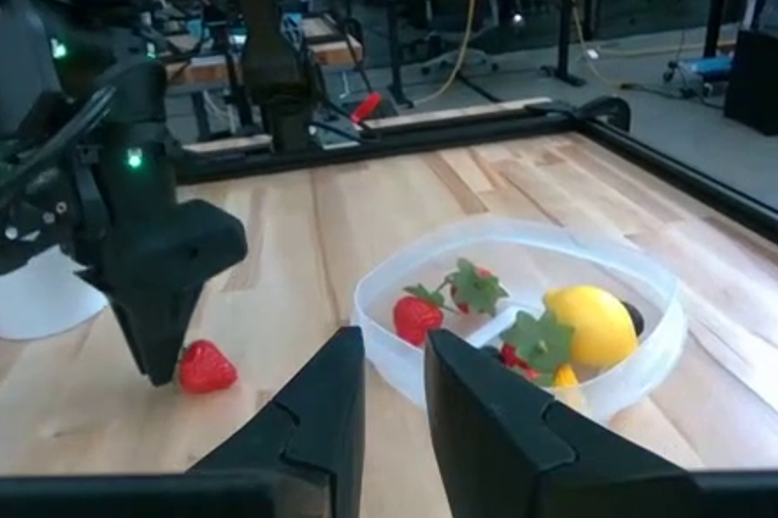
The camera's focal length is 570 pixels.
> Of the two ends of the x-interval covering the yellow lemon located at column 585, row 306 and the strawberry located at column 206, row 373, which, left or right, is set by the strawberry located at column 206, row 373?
Left
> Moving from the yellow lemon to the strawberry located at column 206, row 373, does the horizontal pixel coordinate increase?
No
